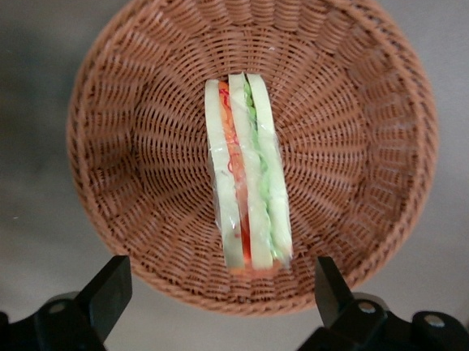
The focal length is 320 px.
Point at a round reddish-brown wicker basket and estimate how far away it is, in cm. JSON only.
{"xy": [150, 132], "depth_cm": 28.9}
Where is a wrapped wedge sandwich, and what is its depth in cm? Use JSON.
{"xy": [247, 174], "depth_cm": 21.0}
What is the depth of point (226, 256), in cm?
20.5
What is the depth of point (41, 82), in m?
0.29
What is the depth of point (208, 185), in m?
0.30
